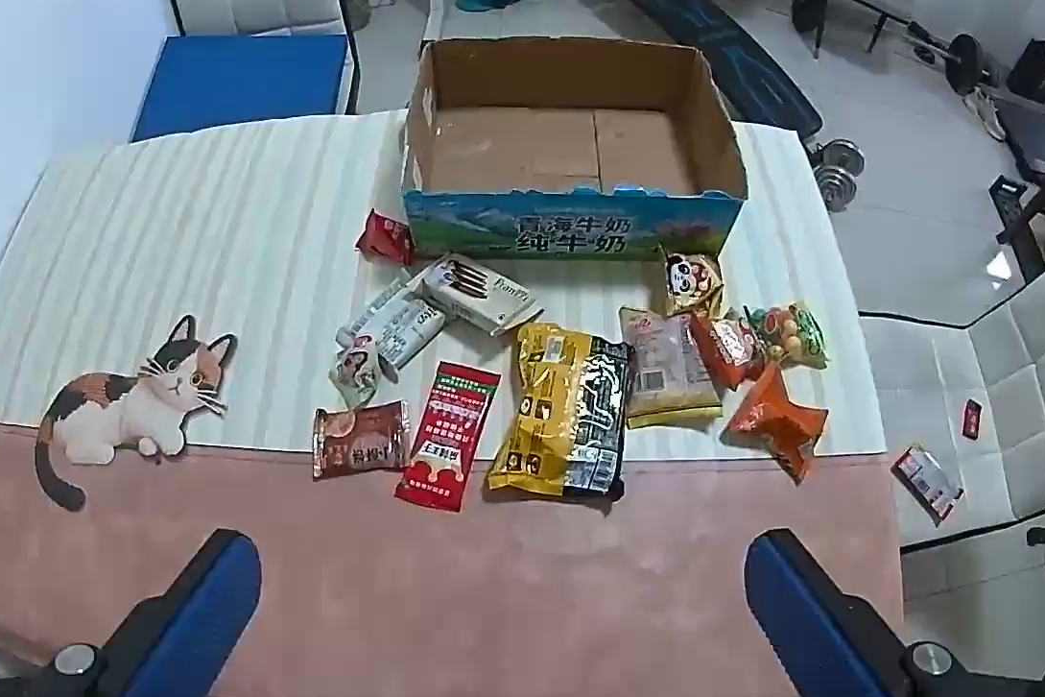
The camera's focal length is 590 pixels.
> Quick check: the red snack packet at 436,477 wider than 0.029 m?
yes
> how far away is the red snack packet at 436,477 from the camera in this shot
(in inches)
about 17.9 in
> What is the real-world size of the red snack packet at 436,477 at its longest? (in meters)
about 0.120 m
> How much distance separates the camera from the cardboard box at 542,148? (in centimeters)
about 58.6 cm
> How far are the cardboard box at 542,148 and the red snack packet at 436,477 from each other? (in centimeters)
about 35.2 cm
